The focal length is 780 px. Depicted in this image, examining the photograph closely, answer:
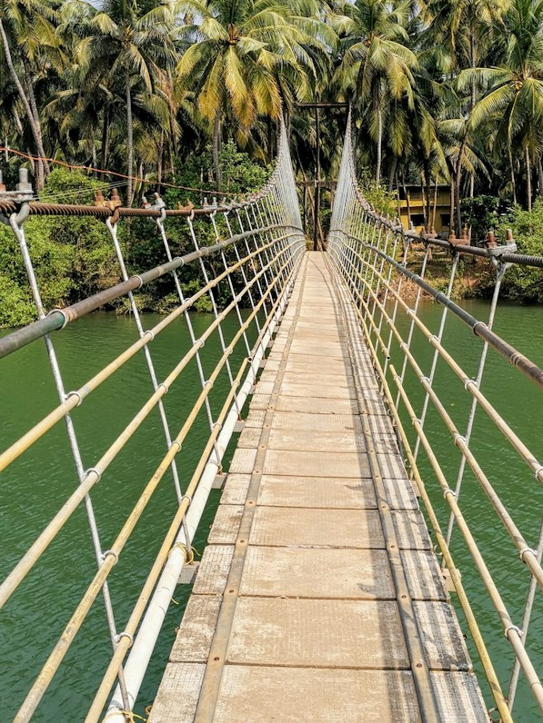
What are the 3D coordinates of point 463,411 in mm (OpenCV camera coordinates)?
(2315, 588, 9374)

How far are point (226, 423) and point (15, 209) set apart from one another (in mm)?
2091

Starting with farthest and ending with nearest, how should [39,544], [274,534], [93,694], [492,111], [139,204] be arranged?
1. [139,204]
2. [492,111]
3. [93,694]
4. [274,534]
5. [39,544]

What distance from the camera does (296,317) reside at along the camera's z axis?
24.0 ft

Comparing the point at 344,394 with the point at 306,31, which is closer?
the point at 344,394

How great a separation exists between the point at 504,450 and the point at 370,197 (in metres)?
13.9

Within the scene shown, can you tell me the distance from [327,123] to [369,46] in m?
5.82

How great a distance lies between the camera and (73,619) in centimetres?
142

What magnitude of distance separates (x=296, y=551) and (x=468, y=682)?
0.78 meters

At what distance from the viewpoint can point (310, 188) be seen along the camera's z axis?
2673 cm

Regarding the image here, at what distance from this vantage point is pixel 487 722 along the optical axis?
1.73m

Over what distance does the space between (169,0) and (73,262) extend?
7.58 metres

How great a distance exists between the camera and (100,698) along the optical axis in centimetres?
149

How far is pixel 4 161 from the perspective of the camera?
2319 centimetres

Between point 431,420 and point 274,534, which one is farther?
point 431,420

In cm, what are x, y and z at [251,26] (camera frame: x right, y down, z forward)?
(-46, -751, 1682)

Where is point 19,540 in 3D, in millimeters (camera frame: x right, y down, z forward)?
(-1933, 1362, 6348)

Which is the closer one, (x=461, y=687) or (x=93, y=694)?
(x=461, y=687)

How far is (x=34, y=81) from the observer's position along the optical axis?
23.8 meters

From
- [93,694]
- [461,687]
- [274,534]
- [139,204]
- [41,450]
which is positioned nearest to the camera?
[461,687]

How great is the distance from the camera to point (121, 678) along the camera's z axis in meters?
1.72

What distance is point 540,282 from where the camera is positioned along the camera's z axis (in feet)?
59.8

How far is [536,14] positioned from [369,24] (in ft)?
15.2
